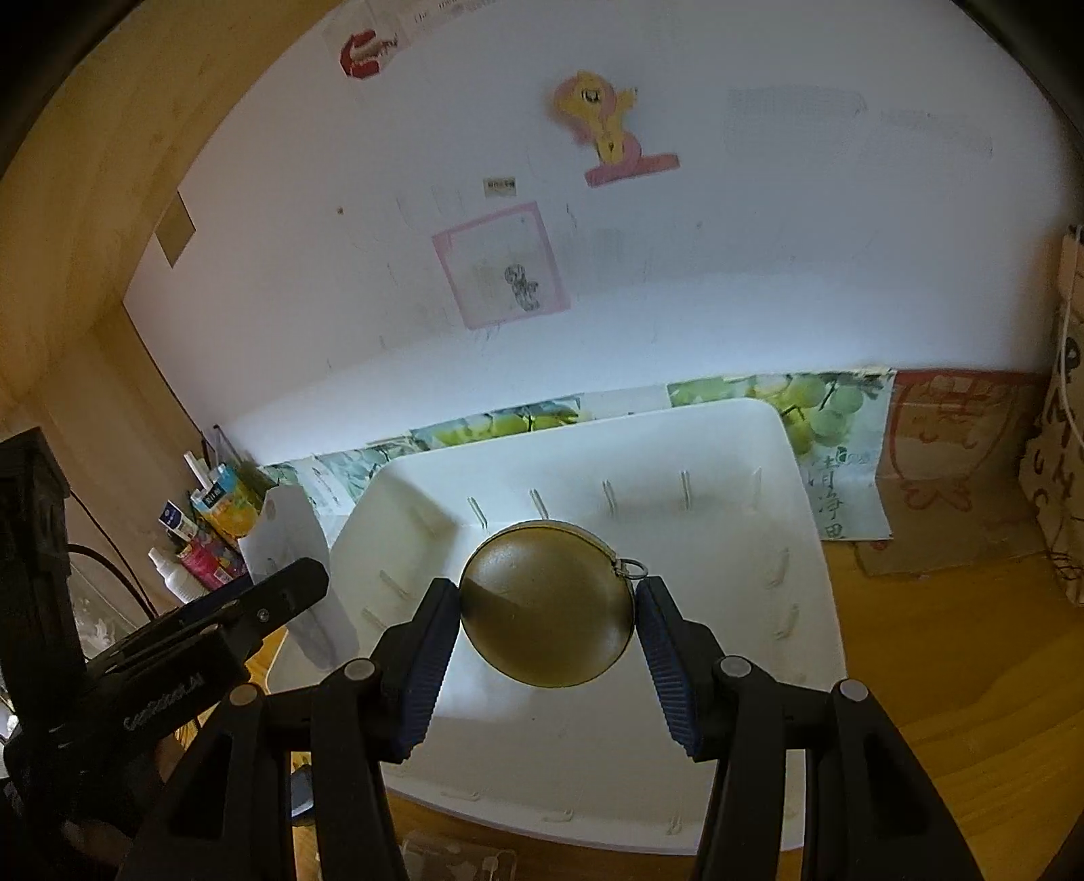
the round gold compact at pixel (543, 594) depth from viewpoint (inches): 4.4
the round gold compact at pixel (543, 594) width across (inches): 2.0
